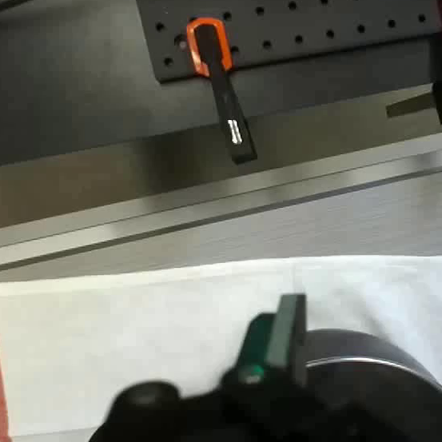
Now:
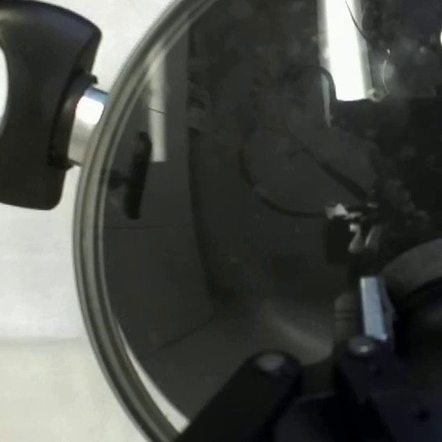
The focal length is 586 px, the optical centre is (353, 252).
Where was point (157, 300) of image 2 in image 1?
out of view
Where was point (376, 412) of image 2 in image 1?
on the gripper
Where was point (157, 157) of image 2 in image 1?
out of view
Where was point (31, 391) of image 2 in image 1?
out of view
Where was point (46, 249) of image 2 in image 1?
out of view
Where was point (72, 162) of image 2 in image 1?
out of view
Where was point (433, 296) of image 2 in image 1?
out of view
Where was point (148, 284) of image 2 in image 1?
out of view
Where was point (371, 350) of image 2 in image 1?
on the gripper
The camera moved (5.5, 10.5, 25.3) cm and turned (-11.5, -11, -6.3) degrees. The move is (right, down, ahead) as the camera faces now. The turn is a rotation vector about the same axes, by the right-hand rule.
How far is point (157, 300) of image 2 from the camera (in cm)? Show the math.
In image 1: out of view, so can't triangulate
Depth by eye ≈ 21.6 cm
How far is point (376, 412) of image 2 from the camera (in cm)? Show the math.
In image 1: it moves with the camera, so can't triangulate
Depth by eye ≈ 10.0 cm
